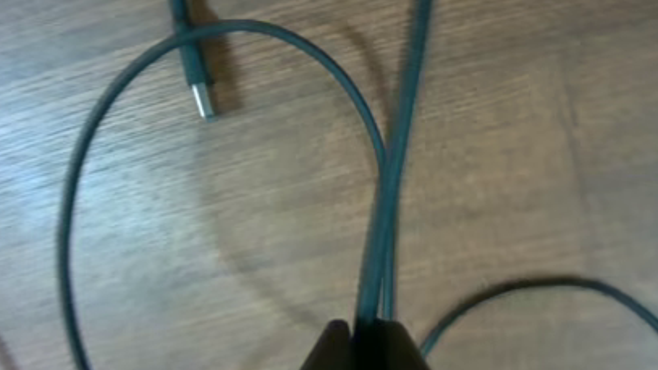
- Looking at this photo, what's the depth of the spot at pixel 123,55?
[a] 0.100 m
[b] 0.022 m
[c] 0.215 m
[d] 0.046 m
- [c] 0.215 m
- Range to the spot at pixel 340,152?
[a] 0.114 m
[b] 0.063 m
[c] 0.373 m
[d] 0.206 m
- [d] 0.206 m
- Along the viewing direction, how far away is the spot at pixel 455,62?
[a] 0.285 m
[b] 0.195 m
- [b] 0.195 m
- What is the depth value of the spot at pixel 259,57?
[a] 0.206 m
[b] 0.146 m
- [a] 0.206 m
- the depth at the spot at pixel 450,102?
[a] 0.197 m
[b] 0.296 m
[c] 0.446 m
- [a] 0.197 m
- Along the viewing direction, how far away is the spot at pixel 115,151?
[a] 0.065 m
[b] 0.120 m
[c] 0.221 m
[d] 0.035 m
- [c] 0.221 m
- Guess how far the spot at pixel 55,356 is from the lens.
[a] 0.154 m
[b] 0.237 m
- [b] 0.237 m
